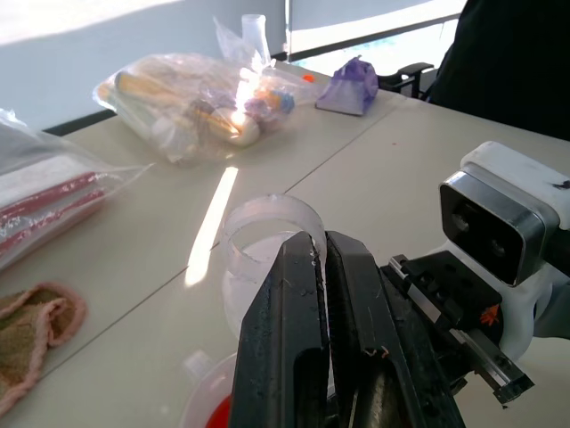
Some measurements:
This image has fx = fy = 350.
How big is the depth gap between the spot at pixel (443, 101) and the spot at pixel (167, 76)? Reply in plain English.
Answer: Subtracting the depth of the spot at pixel (167, 76) from that of the spot at pixel (443, 101) gives 16.9 cm.
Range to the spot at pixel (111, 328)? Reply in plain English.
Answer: The spot at pixel (111, 328) appears at a camera distance of 32.2 cm.
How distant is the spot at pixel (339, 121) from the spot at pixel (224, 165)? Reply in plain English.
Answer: distance from the spot at pixel (224, 165) to the spot at pixel (339, 121) is roughly 24.0 cm
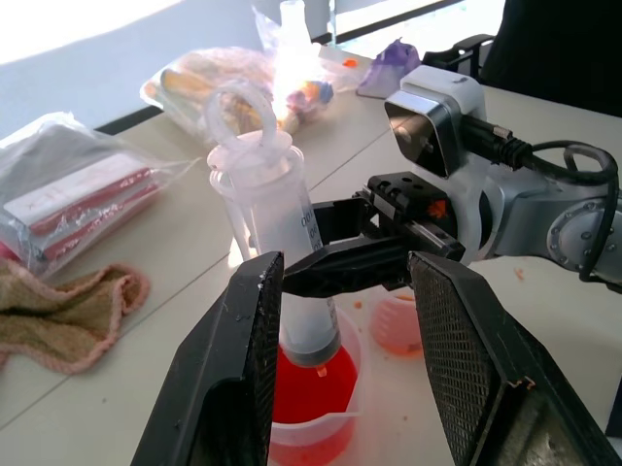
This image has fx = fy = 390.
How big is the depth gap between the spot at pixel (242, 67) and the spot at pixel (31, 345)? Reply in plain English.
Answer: Subtracting the depth of the spot at pixel (31, 345) from that of the spot at pixel (242, 67) gives 26.8 cm.
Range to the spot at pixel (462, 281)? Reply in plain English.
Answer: The spot at pixel (462, 281) appears at a camera distance of 7.6 cm.
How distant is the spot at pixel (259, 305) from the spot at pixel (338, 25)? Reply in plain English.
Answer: distance from the spot at pixel (338, 25) to the spot at pixel (259, 305) is roughly 128.0 cm
